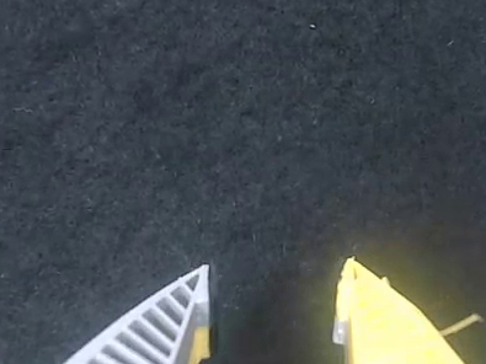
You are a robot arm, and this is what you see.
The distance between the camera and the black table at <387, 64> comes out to 19.0 cm.
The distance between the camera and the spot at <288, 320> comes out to 16.2 cm.
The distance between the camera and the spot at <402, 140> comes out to 18.2 cm.
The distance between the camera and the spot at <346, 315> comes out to 12.0 cm.
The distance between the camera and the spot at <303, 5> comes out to 19.3 cm.
